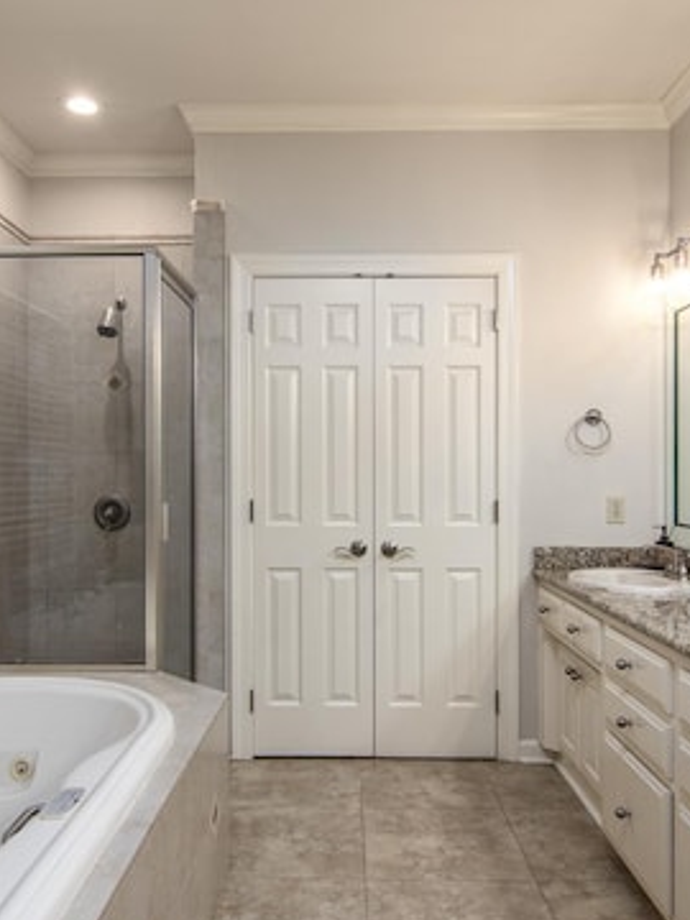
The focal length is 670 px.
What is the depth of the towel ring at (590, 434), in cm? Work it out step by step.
Opposite edges: (592, 407), (592, 456)
True span ≈ 21.2 cm
Apparent span = 456 - 407 = 49 px
Distance = focal length * true span / apparent span = 670 * 21.2 / 49 = 289.9 cm
